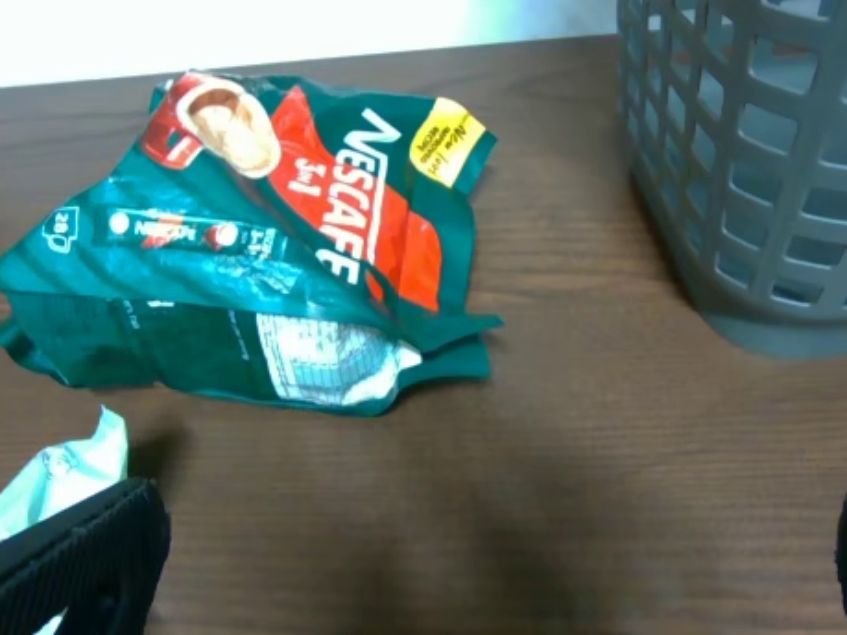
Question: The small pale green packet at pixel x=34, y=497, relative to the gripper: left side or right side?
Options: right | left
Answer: left

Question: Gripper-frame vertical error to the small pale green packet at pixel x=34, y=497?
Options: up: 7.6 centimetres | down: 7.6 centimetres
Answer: down: 7.6 centimetres

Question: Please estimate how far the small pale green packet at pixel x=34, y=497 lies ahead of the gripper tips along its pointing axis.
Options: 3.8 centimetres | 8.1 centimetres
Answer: 8.1 centimetres

